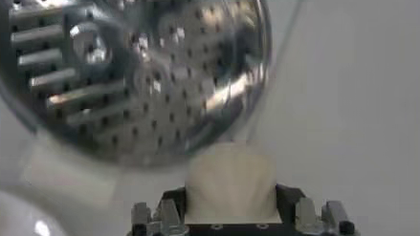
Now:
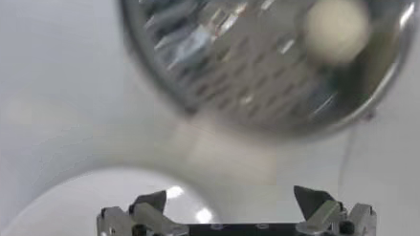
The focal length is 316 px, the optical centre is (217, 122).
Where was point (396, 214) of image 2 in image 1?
out of view
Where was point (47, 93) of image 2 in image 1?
out of view
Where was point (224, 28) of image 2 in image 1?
[92, 58]
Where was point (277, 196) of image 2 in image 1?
hidden
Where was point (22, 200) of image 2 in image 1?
out of view
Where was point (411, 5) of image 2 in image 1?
[262, 65]
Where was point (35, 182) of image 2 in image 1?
out of view
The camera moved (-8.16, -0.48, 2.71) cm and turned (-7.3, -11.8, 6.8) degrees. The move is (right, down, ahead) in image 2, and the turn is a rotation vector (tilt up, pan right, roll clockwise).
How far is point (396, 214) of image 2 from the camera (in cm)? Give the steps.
In image 1: out of view, so can't triangulate
Depth by eye ≈ 51.0 cm
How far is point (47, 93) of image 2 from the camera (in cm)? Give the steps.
In image 1: out of view, so can't triangulate
Depth by eye ≈ 40.7 cm
